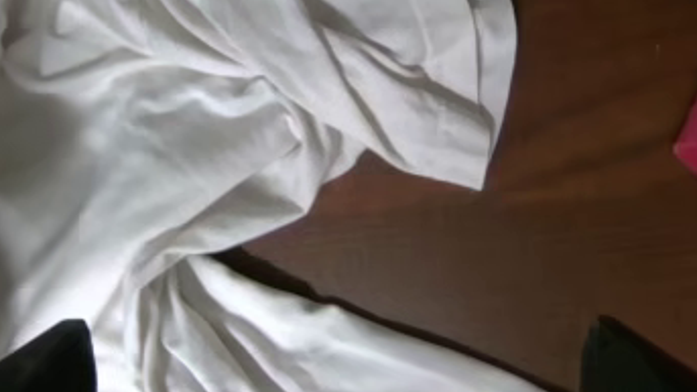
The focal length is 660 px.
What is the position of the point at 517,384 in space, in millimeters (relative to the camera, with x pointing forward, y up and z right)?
(292, -80, 72)

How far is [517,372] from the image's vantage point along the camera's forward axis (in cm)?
29.3

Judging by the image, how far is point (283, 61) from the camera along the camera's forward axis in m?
0.300

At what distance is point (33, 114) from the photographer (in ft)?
1.090

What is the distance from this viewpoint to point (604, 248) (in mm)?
283

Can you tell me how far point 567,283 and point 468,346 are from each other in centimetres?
5.1

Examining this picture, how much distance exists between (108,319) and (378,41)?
0.188 metres

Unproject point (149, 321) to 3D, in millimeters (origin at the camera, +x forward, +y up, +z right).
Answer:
(323, -60, -96)

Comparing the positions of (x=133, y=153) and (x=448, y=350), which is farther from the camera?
(x=133, y=153)

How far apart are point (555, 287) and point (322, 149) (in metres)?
0.119

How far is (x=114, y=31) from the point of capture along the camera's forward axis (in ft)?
1.051

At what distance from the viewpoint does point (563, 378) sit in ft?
0.947

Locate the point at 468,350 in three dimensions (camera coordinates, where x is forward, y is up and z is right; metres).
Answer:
(0.296, -0.067, 0.052)

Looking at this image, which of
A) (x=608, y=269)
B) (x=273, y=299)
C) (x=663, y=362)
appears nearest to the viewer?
(x=663, y=362)

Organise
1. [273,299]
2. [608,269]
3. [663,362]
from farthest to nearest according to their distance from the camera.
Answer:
1. [273,299]
2. [608,269]
3. [663,362]

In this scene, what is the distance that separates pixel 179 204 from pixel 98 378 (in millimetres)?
95

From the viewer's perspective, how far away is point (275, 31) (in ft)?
0.977

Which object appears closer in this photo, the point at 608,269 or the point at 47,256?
the point at 608,269

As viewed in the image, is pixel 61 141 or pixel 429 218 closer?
pixel 429 218

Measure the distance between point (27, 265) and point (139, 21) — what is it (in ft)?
0.447

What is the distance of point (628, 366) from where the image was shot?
85 millimetres

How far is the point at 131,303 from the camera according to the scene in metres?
0.323

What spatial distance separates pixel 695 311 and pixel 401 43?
0.167 m
